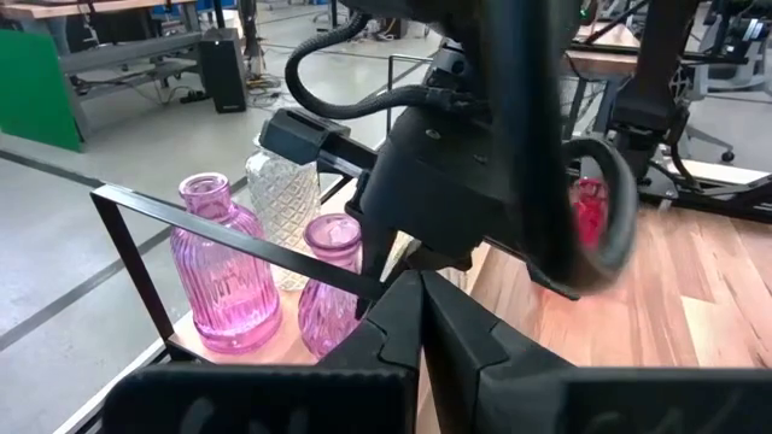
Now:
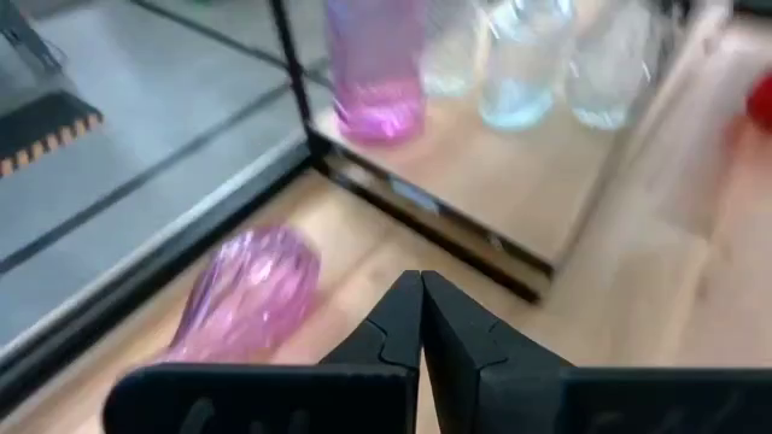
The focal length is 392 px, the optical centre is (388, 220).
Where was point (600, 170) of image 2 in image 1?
hidden
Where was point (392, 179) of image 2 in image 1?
hidden
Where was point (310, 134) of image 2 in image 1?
[168, 345]
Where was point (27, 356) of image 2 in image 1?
out of view
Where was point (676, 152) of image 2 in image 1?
[501, 307]
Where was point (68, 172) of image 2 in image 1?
out of view
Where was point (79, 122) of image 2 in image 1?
out of view
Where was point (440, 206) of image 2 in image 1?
hidden
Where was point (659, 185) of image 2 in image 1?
hidden
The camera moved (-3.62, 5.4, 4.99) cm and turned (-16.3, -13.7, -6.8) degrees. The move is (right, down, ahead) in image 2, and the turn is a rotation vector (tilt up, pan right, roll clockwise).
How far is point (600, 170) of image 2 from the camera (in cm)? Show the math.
In image 1: hidden, so can't triangulate
Depth ≈ 25.1 cm
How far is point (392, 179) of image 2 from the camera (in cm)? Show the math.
In image 1: hidden, so can't triangulate
Depth ≈ 25.8 cm
